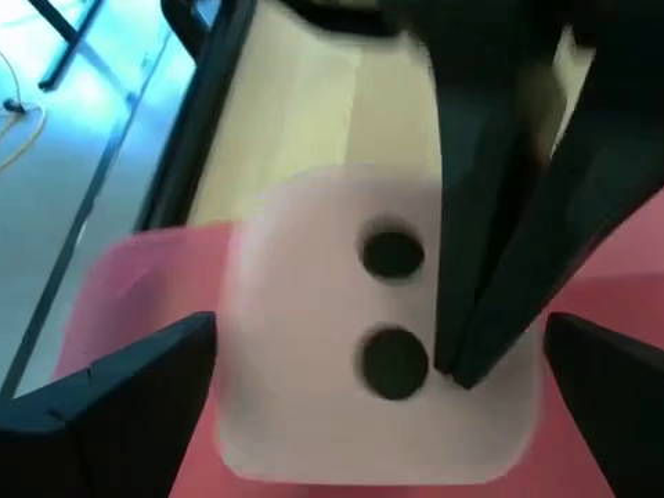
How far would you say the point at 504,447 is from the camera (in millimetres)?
112

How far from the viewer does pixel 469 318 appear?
0.10 meters

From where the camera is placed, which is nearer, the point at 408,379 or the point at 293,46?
the point at 408,379

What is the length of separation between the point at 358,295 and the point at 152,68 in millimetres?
2162

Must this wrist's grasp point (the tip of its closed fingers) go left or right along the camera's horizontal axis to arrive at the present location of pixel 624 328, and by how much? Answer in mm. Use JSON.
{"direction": "right", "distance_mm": 112}

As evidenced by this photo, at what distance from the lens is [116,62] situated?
206.3 cm

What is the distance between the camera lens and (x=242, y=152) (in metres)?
0.32

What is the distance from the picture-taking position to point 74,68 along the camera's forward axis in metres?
2.17

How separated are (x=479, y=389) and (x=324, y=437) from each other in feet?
0.14

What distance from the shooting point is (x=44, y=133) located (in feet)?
6.44

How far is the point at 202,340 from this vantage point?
98mm

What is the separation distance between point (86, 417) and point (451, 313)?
74 millimetres

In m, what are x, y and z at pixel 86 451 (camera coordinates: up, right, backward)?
(-0.028, -0.034, -0.062)

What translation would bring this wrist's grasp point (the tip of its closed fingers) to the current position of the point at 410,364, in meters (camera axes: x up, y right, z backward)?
(-0.010, 0.010, -0.007)

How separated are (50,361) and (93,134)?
37.72 inches

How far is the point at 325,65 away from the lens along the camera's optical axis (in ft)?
1.11

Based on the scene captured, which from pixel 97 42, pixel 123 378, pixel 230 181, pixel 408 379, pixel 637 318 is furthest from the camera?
pixel 97 42

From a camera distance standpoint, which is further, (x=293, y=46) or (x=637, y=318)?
(x=293, y=46)

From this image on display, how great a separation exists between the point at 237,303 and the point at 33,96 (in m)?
2.52

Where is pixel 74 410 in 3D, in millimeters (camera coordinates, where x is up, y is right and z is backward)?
(-22, -36, -61)

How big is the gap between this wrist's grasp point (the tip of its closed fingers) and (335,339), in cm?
1.5

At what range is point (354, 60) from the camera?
1.091 feet

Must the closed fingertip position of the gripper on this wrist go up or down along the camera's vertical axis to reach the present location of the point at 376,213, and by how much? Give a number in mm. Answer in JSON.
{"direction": "up", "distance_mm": 30}

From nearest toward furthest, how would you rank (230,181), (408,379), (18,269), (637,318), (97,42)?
(408,379) < (637,318) < (230,181) < (18,269) < (97,42)

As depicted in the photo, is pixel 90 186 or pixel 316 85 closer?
pixel 316 85

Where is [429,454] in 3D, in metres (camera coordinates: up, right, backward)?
(-0.052, 0.025, -0.111)

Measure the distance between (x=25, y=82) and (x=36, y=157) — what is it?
1.768 ft
